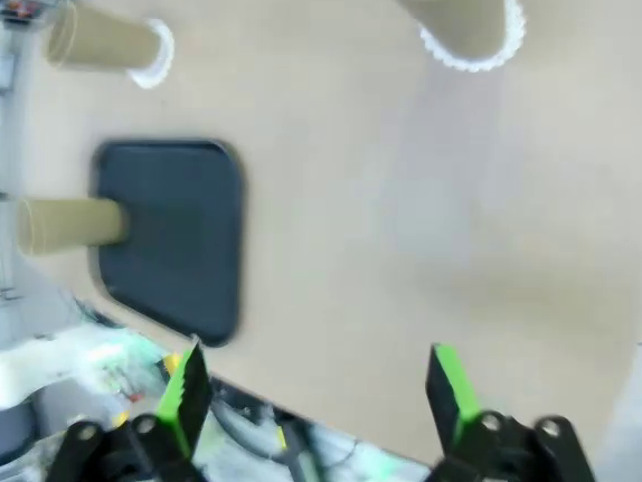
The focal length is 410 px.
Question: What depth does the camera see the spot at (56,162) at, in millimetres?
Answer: 696 millimetres

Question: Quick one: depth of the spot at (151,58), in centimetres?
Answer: 49.5 centimetres

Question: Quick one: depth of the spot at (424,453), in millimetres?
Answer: 382 millimetres

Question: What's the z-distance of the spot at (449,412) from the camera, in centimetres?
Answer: 10.7 centimetres

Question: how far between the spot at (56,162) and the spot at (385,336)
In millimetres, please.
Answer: 722 millimetres

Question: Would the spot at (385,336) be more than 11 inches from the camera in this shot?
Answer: Yes

